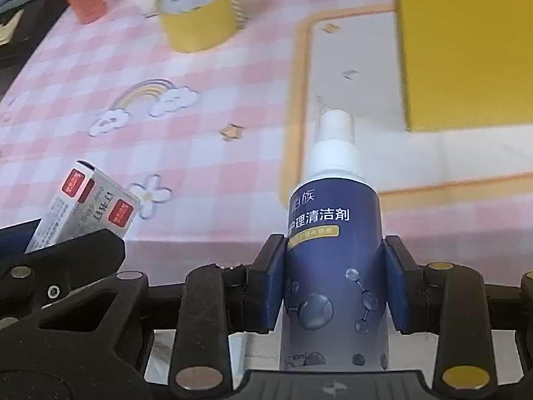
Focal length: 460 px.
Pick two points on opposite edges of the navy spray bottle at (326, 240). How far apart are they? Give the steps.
Actual size ≈ 3.0 cm
Endpoints: (286, 240), (384, 241)
Size in pixels = √((384 - 286)² + (241 - 240)²) = 98 px
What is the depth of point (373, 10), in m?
0.400
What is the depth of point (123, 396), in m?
0.048
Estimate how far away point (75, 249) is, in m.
0.140
